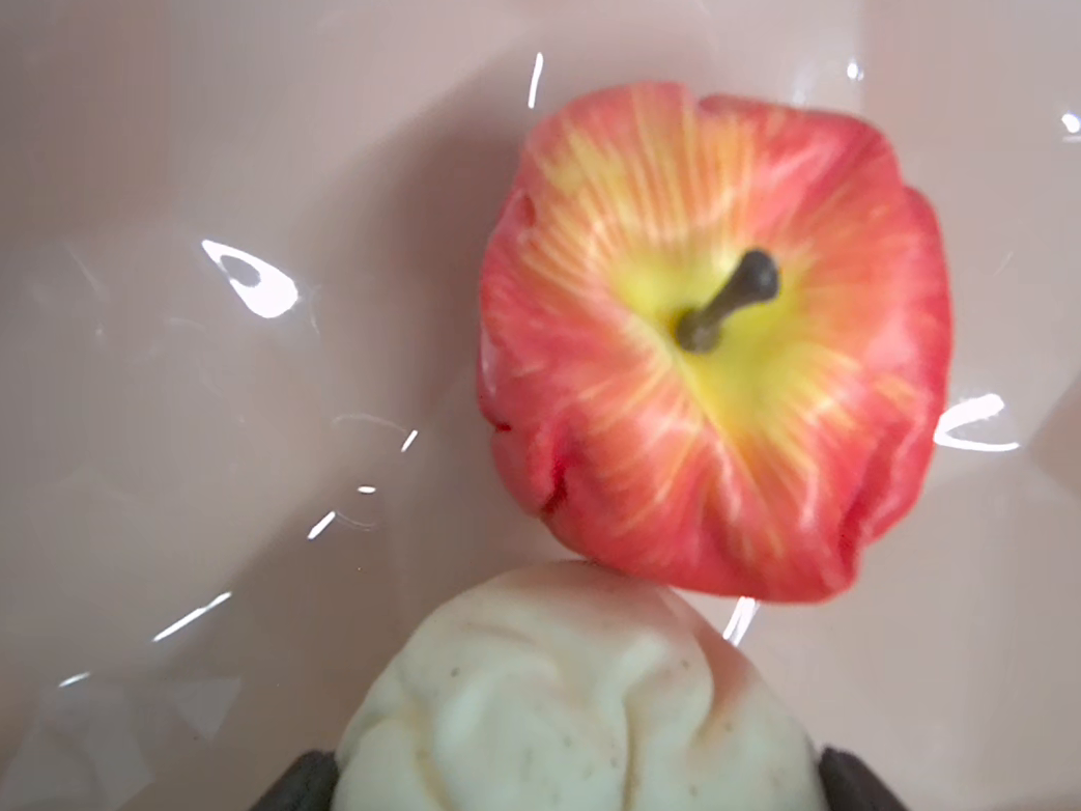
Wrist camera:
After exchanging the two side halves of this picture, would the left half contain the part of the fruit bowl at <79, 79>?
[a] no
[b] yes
a
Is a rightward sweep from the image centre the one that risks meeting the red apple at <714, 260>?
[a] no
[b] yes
b
